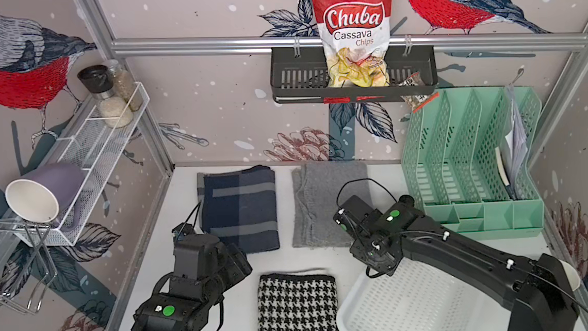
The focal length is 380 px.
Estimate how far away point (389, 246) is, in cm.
61.0
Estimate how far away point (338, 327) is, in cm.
73.2
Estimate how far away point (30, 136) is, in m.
0.74
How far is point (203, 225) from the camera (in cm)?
106.2
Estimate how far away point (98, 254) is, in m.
0.93
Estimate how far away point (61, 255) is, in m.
0.81
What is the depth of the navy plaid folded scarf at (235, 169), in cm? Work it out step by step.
Physical size ≈ 22.9 cm
Edges: (198, 172), (272, 166)
Size in pixels = √((272 − 198)² + (172 − 166)²) = 74 px
Depth = focal length × physical size ÷ size in pixels = 380 × 22.9 ÷ 74 = 117.6 cm
